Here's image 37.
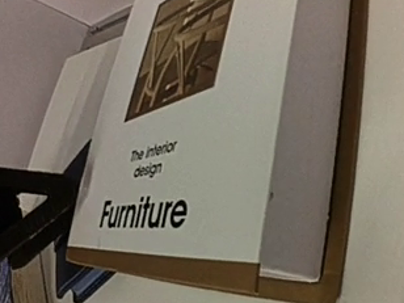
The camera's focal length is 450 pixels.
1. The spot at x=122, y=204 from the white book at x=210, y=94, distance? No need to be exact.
They're about 7 centimetres apart.
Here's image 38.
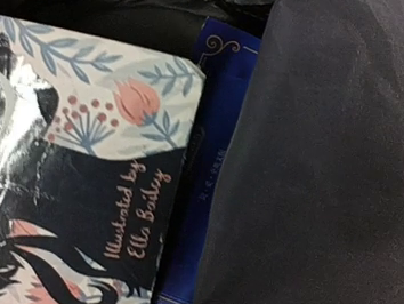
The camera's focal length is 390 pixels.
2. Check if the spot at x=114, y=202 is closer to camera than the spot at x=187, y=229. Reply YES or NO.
YES
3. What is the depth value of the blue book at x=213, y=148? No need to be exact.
About 18 centimetres from the camera.
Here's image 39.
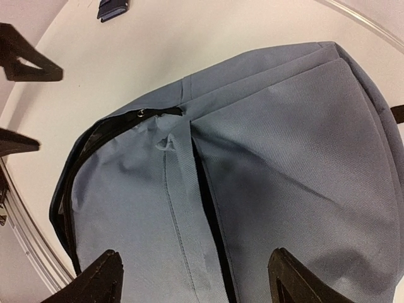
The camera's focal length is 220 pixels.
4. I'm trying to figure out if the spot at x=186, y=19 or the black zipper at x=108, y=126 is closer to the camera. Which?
Looks like the black zipper at x=108, y=126.
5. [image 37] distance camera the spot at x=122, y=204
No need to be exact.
Around 21 centimetres.
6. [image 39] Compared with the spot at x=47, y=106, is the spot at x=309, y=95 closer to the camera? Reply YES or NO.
YES
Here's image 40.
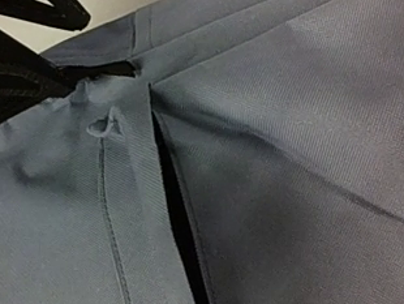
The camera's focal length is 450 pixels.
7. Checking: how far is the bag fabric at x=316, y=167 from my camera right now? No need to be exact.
Estimated at 19 centimetres.
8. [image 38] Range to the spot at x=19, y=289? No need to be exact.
I'd estimate 14 centimetres.
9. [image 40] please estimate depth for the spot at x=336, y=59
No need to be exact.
Somewhere near 18 centimetres.
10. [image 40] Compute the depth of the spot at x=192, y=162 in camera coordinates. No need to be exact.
It's roughly 20 centimetres from the lens.
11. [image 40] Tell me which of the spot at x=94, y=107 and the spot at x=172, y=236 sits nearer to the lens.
The spot at x=172, y=236, it seems.
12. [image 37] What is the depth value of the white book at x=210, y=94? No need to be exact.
The camera is 18 centimetres from the white book at x=210, y=94.
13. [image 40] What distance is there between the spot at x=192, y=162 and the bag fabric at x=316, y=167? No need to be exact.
I get 6 centimetres.
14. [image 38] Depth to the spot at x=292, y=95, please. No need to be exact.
I'd say 14 centimetres.
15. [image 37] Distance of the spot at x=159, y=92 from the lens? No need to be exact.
It's about 22 centimetres away.
